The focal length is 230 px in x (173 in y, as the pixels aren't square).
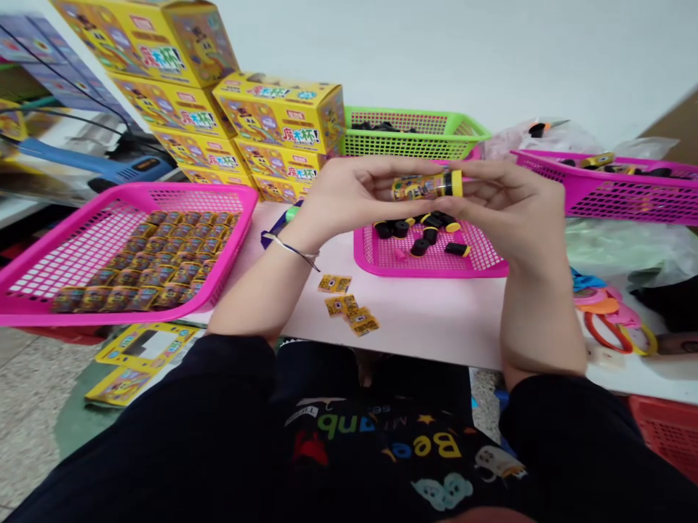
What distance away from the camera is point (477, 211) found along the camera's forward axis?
6.89 inches

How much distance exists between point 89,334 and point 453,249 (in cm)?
161.0

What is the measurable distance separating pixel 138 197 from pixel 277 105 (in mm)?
368

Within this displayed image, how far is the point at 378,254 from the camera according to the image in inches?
17.98

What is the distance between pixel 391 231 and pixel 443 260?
0.435 feet

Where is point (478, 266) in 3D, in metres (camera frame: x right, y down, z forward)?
(0.253, 0.014, 0.422)

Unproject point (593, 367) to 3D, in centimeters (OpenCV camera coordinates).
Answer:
(37.3, 21.4, 31.3)

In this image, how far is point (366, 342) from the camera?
35.4 centimetres

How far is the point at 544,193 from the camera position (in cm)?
16.1

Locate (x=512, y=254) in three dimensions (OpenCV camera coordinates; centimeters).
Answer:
(14.4, -0.9, 18.8)

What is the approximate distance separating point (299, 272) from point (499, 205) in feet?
0.71

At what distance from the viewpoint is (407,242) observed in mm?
476

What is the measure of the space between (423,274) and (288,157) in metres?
0.37

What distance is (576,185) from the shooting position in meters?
0.29

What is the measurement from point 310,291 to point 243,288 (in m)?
0.16

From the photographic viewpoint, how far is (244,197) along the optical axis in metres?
0.47

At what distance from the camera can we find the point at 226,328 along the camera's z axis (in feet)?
0.91

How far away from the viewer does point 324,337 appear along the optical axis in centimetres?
36.4
